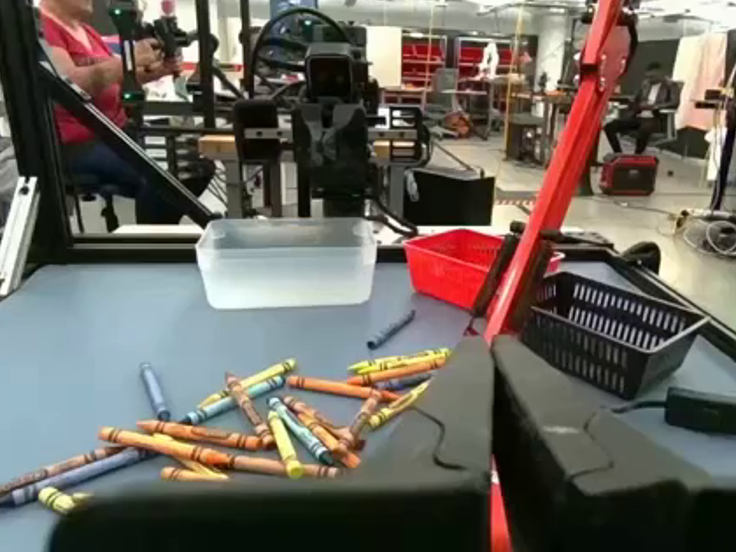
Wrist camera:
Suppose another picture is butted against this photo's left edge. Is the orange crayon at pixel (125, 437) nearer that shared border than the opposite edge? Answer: yes
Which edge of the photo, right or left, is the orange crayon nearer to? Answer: left
